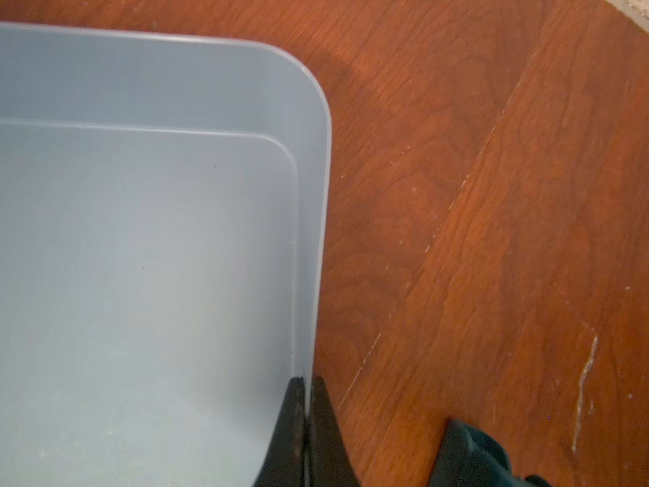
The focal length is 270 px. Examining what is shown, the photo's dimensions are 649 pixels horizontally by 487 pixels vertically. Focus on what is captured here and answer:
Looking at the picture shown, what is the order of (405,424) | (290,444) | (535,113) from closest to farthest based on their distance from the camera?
(290,444) → (405,424) → (535,113)

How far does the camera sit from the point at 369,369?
12.2 centimetres

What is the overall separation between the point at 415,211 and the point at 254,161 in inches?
3.03

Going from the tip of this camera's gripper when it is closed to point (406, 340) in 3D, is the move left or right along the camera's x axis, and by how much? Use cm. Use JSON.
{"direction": "right", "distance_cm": 4.0}

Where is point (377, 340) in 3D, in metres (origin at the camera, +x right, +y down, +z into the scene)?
(0.023, 0.040, 0.123)

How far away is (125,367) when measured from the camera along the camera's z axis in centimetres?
9.9

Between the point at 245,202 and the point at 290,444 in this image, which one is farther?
the point at 245,202

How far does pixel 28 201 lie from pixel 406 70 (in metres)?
0.169

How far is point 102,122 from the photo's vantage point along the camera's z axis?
4.11 inches

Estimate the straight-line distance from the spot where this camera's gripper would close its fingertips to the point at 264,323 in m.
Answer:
0.033

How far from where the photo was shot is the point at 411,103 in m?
0.135

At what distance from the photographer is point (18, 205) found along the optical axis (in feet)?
0.320

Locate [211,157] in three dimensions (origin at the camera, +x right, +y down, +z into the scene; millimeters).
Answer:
(-48, -34, 113)

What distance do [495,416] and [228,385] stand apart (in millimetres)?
122

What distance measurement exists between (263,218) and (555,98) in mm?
166

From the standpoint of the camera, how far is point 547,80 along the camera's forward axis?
0.494 feet

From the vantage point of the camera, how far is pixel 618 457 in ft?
0.460

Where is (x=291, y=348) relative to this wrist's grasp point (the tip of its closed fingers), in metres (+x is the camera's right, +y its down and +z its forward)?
(-0.011, -0.010, 0.017)

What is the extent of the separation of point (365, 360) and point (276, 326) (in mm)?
43

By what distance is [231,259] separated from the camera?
0.110 metres

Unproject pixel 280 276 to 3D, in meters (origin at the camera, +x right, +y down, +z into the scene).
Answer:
(-0.019, 0.013, 0.114)

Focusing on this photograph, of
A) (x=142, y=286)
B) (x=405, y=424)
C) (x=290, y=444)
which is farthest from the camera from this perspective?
(x=405, y=424)

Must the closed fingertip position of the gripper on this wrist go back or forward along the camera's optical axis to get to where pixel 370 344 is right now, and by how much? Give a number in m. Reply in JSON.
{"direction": "forward", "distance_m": 0.027}

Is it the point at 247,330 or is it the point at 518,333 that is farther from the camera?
the point at 518,333

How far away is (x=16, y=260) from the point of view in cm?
9.6

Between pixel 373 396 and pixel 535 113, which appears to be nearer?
pixel 373 396

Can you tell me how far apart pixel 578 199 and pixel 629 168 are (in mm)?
38
